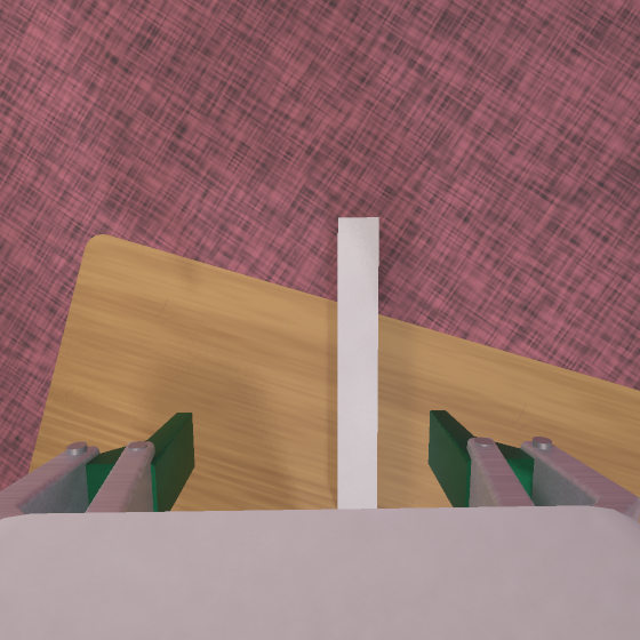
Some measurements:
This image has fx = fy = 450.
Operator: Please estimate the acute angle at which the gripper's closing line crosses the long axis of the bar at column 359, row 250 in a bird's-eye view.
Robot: 90 deg
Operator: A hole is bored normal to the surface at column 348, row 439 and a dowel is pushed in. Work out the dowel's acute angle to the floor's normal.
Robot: 0 deg
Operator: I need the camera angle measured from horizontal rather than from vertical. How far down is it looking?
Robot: 86 deg
